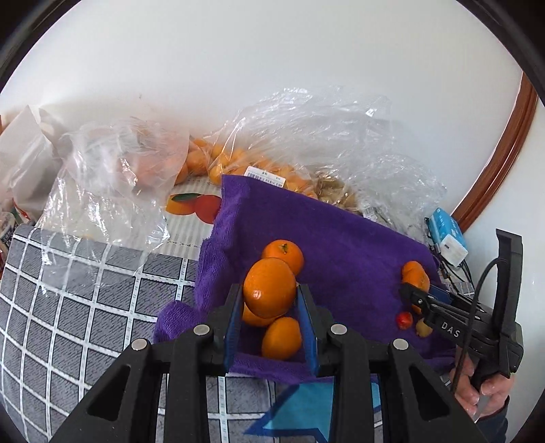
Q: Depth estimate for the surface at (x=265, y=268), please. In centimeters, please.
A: Approximately 11.4 centimeters
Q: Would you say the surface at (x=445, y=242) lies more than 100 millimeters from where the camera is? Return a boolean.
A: True
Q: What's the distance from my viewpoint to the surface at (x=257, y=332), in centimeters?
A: Approximately 16.8 centimeters
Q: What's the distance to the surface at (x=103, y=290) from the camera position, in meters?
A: Approximately 0.145 meters
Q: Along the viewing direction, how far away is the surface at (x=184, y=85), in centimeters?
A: Approximately 25.3 centimeters
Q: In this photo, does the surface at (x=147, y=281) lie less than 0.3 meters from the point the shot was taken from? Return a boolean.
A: True
